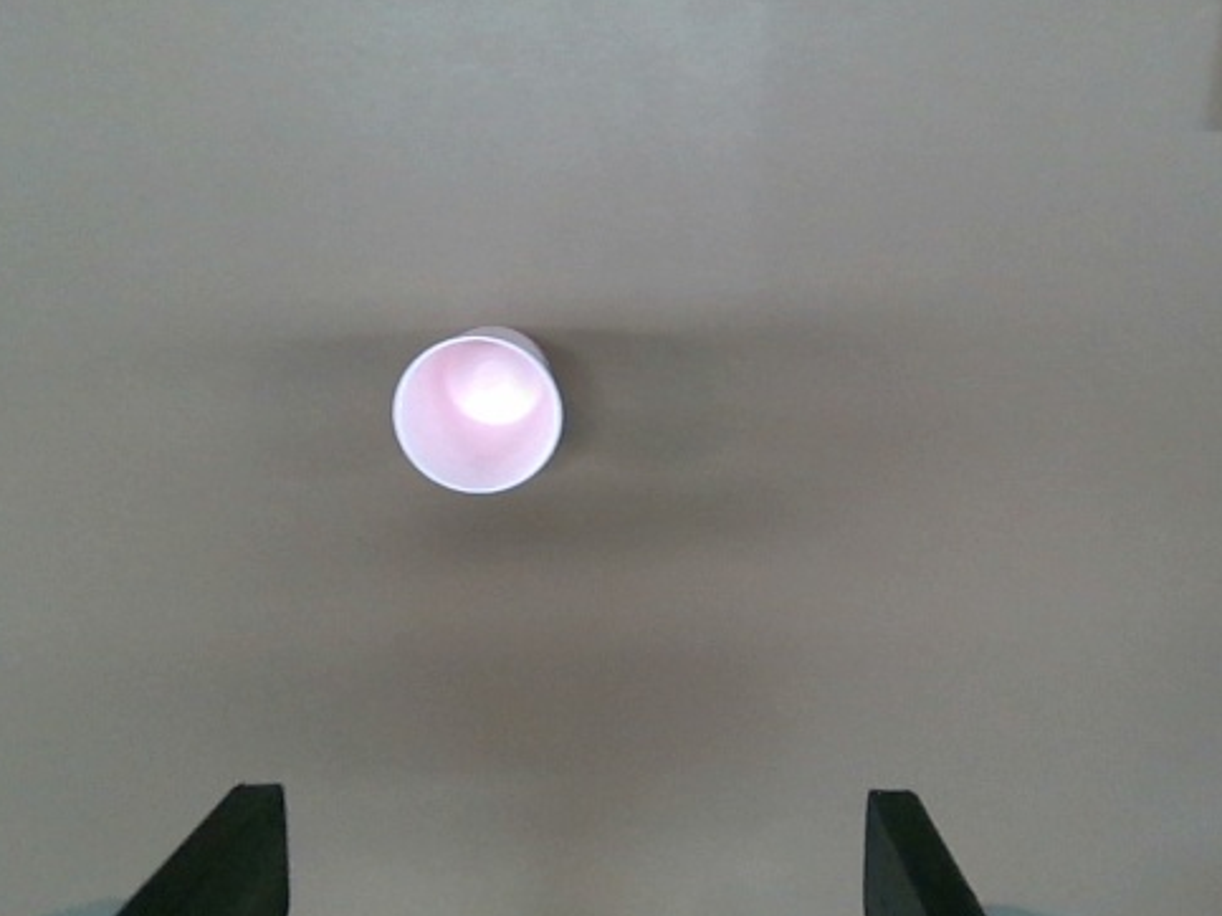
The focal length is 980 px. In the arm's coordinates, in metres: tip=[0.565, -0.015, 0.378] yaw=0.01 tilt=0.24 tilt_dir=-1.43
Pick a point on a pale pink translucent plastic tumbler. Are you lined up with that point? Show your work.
Pale pink translucent plastic tumbler: pixel (479, 411)
Spot straight below the gripper: (599, 330)
Error right in the picture: about -0.067 m
Error up in the picture: about -0.042 m
Picture right, in the arm's axes = (cos(yaw), sin(yaw)) = (cos(0.01), sin(0.01)) = (1.000, 0.010)
Picture up, in the arm's axes = (-sin(yaw), cos(yaw)) = (-0.010, 1.000)
Move = error right * picture right + error up * picture up = -0.067 * (1.000, 0.010) + (-0.042) * (-0.010, 1.000) = (-0.067, -0.043) m
New position = tip + move = (0.565, -0.015) + (-0.067, -0.043) = (0.498, -0.058) m
Length of the move = sqrt((-0.067)^2 + (-0.043)^2) = 0.080 m
Lined up (within 0.02 m)? 0.080 >= 0.02, so no
